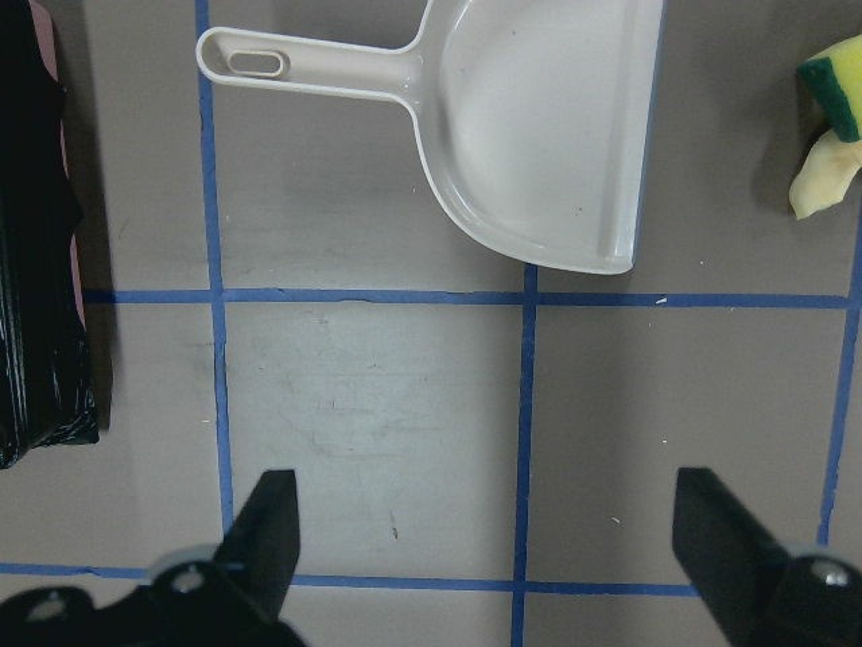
Euclidean distance, fingertips → the handle at pixel (235, 57)? Roughly is fine. Write numbers in words.
thirty centimetres
